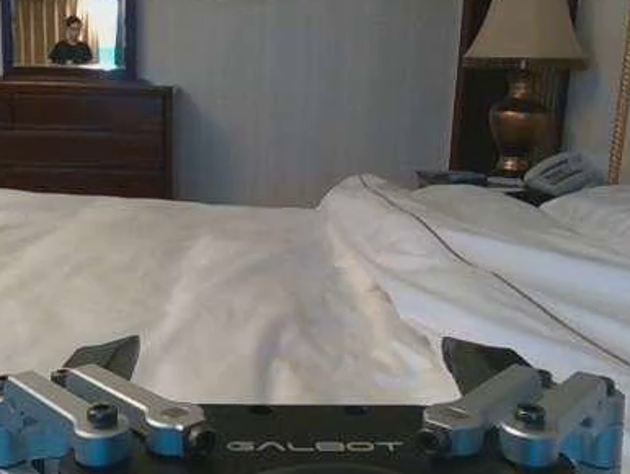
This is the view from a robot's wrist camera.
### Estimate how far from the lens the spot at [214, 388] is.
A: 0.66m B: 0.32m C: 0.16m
A

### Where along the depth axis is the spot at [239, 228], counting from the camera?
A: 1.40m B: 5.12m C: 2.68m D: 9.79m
A

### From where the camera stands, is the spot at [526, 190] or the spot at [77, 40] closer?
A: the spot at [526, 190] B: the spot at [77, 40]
A

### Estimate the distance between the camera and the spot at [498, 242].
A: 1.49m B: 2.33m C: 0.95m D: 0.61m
C

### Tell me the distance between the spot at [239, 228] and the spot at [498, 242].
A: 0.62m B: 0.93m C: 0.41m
A

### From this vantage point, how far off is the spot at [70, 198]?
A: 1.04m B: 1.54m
B

